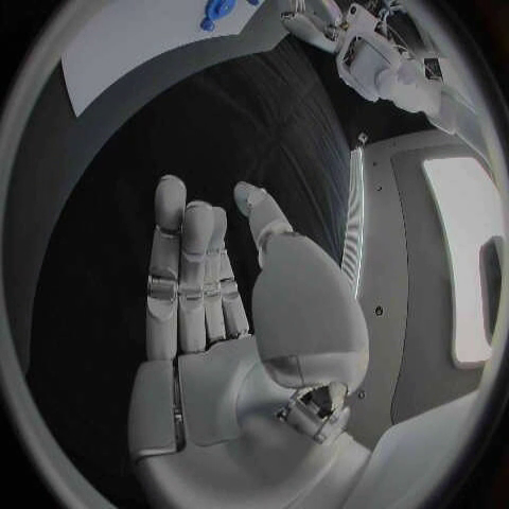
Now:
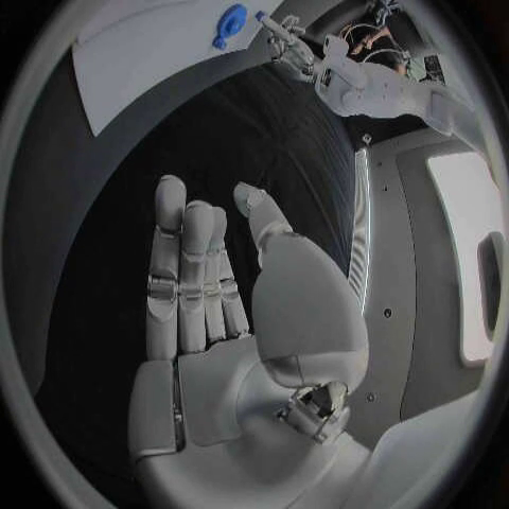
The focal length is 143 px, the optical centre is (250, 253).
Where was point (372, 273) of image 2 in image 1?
[364, 271]
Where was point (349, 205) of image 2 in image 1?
[343, 202]
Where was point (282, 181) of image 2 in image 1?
[274, 174]
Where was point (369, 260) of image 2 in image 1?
[361, 258]
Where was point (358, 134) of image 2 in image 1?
[356, 132]
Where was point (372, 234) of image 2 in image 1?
[365, 233]
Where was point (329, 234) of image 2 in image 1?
[321, 231]
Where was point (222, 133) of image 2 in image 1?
[213, 121]
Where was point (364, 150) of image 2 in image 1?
[359, 149]
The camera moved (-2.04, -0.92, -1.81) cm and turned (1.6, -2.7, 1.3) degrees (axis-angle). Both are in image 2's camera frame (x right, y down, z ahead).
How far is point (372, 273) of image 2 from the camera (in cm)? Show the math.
Match in image 1: (364, 271)
Lens distortion: too large to triangulate
Depth ≈ 109.4 cm
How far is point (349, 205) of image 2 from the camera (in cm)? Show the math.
Match in image 1: (343, 202)
Lens distortion: too large to triangulate
Depth ≈ 142.8 cm
